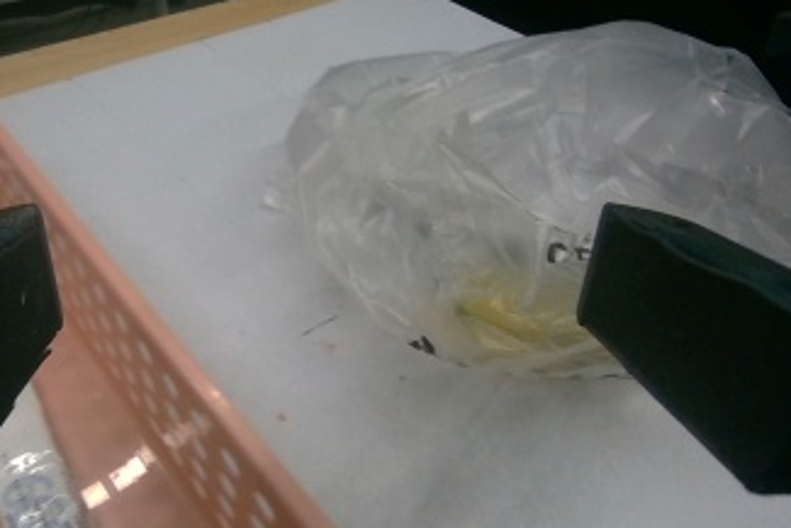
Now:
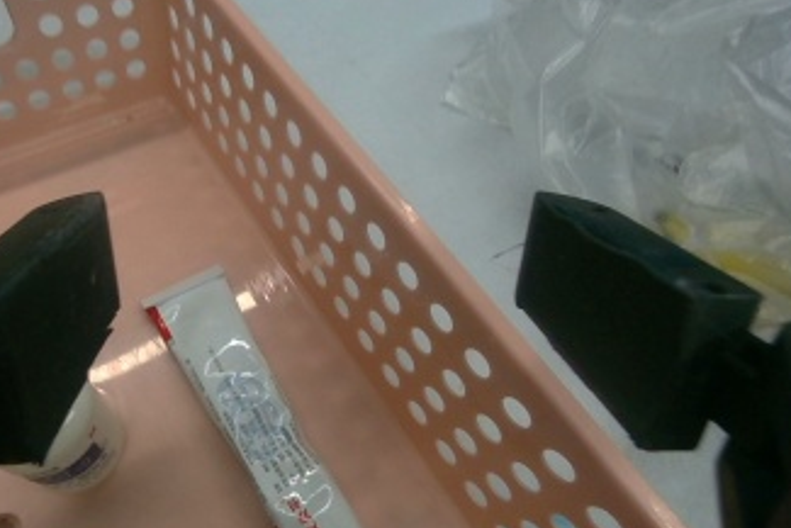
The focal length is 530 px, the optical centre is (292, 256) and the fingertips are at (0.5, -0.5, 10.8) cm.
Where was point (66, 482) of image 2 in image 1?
out of view
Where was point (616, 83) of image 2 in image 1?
[366, 171]
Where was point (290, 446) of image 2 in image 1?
out of view
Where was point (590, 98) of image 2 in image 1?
[351, 185]
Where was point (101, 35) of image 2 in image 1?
out of view
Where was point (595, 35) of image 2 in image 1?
[342, 135]
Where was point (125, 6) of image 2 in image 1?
out of view
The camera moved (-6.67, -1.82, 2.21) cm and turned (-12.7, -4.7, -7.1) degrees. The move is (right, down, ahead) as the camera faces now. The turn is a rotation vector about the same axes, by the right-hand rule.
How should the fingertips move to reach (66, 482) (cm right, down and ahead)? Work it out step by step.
Match in image 1: out of view, so can't triangulate
Depth ≈ 15.7 cm
Right of the camera = (x - centre x) * depth / focal length = (66 - 292) * 15.7 / 530 = -6.7 cm
Down from the camera = (y - centre y) * depth / focal length = (482 - 256) * 15.7 / 530 = 6.7 cm
Offset = (right, down, depth) - fingertips = (-6.7, 6.7, 15.7) - (0.5, -0.5, 10.8) = (-7.2, 7.2, 4.9) cm
Would closing now pinch that exact spot? no
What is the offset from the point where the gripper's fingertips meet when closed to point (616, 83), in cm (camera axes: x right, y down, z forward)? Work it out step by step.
Match in image 1: (366, 171)
Lens distortion: small
Corrected for the turn = (366, 171) rotated by (12.7, 4.7, 7.1) degrees = (436, 55)
Parallax in x = 436 - 616 = -180 px
Pixels from centre = 436 - 292 = 144 px
Depth = (focal length * move right - pixels from centre * move ahead) / parallax = (530 * (-6.67) - 144 * 2.21) / (-180) = (-3535.1 - 318.24) / (-180) = -3853.34 / (-180) = 21.4 cm
Right of the camera = (x - centre x) * depth / focal length = (616 - 292) * 21.4 / 530 = 13.1 cm
Down from the camera = (y - centre y) * depth / focal length = (83 - 256) * 21.4 / 530 = -7.0 cm
Offset = (right, down, depth) - fingertips = (13.1, -7.0, 21.4) - (0.5, -0.5, 10.8) = (12.6, -6.5, 10.6) cm
Would closing now pinch that exact spot? no
